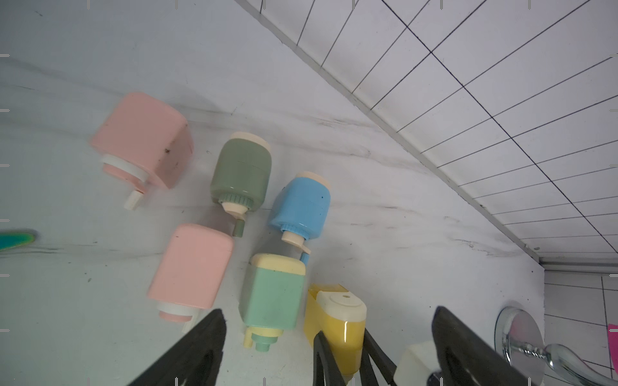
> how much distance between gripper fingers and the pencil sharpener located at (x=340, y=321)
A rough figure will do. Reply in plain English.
14 centimetres.
